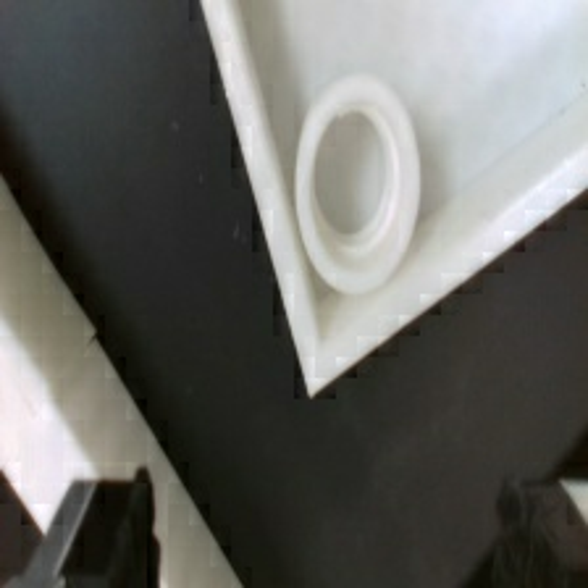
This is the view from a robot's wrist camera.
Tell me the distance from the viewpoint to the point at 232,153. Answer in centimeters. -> 13.4 centimeters
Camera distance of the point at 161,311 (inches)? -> 5.6 inches
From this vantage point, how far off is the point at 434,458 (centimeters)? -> 15.0 centimeters
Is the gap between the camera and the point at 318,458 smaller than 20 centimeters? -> yes
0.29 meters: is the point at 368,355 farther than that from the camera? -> no
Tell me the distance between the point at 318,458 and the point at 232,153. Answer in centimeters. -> 6.8 centimeters
